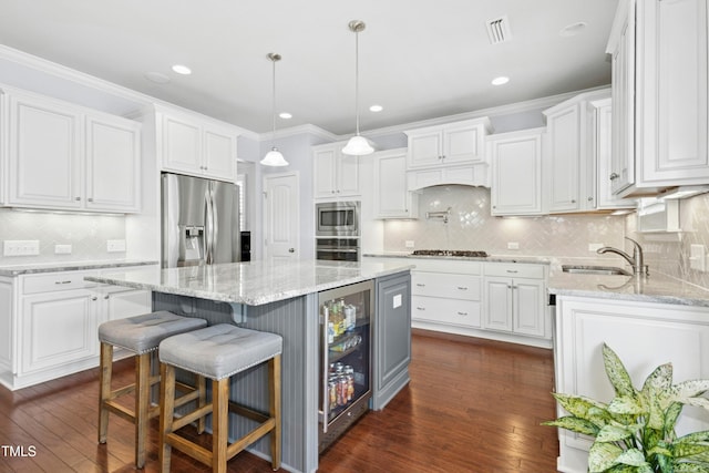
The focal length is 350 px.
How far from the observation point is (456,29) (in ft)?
8.81

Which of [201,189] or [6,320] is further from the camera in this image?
[201,189]

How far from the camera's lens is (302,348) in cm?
170

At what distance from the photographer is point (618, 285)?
1.80m

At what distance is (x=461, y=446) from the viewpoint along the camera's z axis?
1.93 m

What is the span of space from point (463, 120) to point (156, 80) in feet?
11.5

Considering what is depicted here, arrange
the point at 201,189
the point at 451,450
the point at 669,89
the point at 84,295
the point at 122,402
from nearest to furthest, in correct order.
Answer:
the point at 669,89
the point at 451,450
the point at 122,402
the point at 84,295
the point at 201,189

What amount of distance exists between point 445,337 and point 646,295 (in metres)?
2.64

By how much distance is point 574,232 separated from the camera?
388 cm

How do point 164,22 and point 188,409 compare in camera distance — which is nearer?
point 188,409

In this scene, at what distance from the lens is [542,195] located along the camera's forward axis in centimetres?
374

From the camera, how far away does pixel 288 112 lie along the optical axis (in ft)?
14.6

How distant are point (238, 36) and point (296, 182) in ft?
8.05

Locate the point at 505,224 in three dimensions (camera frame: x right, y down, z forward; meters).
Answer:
(1.84, -0.15, 4.27)

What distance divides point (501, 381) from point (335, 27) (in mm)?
3045

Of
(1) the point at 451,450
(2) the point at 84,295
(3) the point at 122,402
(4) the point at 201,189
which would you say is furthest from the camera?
(4) the point at 201,189

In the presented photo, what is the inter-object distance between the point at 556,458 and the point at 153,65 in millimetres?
4227

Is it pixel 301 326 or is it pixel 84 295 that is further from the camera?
pixel 84 295

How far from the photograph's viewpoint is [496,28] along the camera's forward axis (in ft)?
8.68

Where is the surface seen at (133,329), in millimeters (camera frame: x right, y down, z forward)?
(-1112, 468, 1769)

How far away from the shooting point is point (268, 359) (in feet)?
5.52

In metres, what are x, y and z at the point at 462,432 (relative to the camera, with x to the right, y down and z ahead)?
(0.64, 1.16, 2.07)

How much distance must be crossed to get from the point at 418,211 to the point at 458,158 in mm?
980
